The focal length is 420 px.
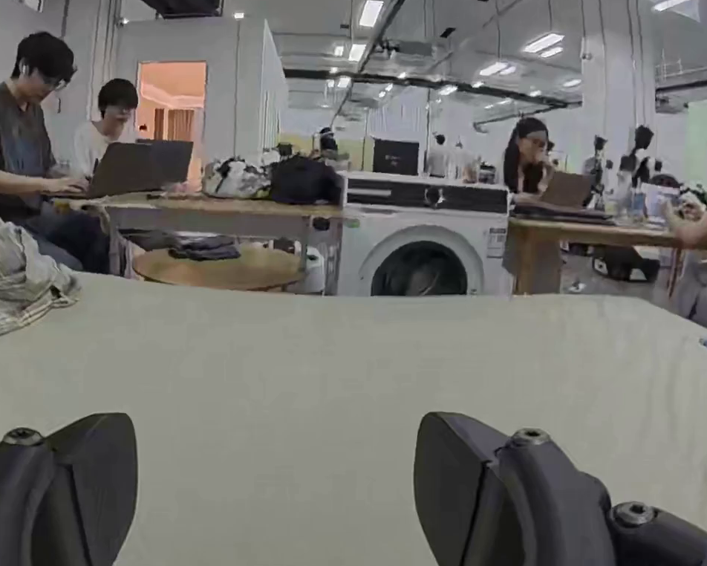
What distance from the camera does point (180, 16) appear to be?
5069mm

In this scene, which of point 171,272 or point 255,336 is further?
point 171,272

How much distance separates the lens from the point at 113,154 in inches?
45.36

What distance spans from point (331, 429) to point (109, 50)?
21.371 feet

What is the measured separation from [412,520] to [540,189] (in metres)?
2.101

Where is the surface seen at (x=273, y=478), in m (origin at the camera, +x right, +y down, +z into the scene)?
(-0.070, 0.193, 0.385)

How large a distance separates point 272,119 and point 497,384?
22.371 ft

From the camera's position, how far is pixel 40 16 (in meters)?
3.899

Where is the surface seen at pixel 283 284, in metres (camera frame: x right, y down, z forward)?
(-0.253, 0.006, 1.525)

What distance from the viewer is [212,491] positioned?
1.153ft

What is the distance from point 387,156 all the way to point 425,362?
739.0 cm

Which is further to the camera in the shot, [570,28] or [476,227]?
[570,28]

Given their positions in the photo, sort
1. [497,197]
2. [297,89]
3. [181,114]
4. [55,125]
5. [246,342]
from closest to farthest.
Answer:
[246,342] → [497,197] → [55,125] → [181,114] → [297,89]

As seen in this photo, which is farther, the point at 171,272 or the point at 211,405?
the point at 171,272

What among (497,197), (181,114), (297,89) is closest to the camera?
(497,197)

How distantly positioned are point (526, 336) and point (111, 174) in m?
1.281

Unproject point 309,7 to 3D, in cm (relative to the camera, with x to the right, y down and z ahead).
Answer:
(-64.4, -512.3, 676.5)

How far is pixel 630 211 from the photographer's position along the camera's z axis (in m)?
1.694

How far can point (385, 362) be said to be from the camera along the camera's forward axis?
67.3 centimetres

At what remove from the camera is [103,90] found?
1732 mm

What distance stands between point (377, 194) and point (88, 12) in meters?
5.780

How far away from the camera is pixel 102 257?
1.489 meters

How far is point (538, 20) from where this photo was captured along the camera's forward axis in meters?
6.429
